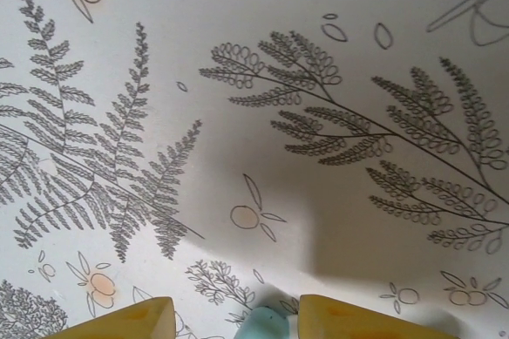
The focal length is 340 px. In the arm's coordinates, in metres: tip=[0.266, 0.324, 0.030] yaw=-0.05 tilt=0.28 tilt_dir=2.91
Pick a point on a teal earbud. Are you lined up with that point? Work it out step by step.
Teal earbud: at (261, 337)
Where the gripper would land: (250, 273)
Offset right in the image ≈ 0.006 m
Offset up in the image ≈ -0.016 m
Image right, in the arm's axes = (cos(yaw), sin(yaw)) = (cos(-0.05), sin(-0.05)) = (0.999, -0.050)
Image up, in the arm's axes = (-sin(yaw), cos(yaw)) = (0.050, 0.999)
Move = offset right × image right + offset up × image up = 0.006 × (0.999, -0.050) + (-0.016) × (0.050, 0.999) = (0.005, -0.016) m
Goal = tip + move = (0.266, 0.324) + (0.005, -0.016) = (0.271, 0.308) m
Length of the move = √(0.005² + (-0.016)²) = 0.017 m
Lined up (within 0.02 m)? 0.017 < 0.02, so yes
